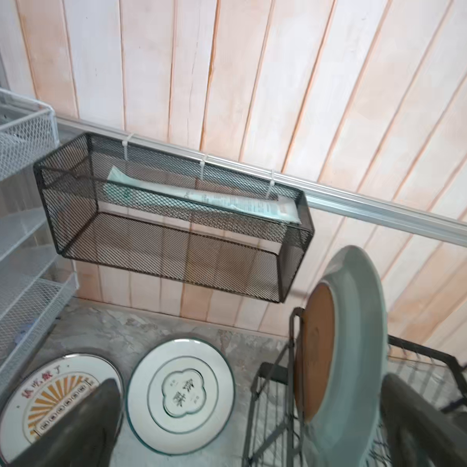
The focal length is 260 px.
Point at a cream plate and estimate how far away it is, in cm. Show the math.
Location: (180, 388)
Edges: (127, 396), (234, 396)
Apparent span = 234 - 127 = 107 px
Actual span ≈ 20.0 cm
Depth = focal length × actual span / apparent span = 260 × 20.0 / 107 = 48.6 cm
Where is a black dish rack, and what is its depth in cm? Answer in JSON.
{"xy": [427, 368], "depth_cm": 69.3}
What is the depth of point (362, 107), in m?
0.392
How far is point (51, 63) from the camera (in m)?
0.360
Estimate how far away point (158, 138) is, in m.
0.418
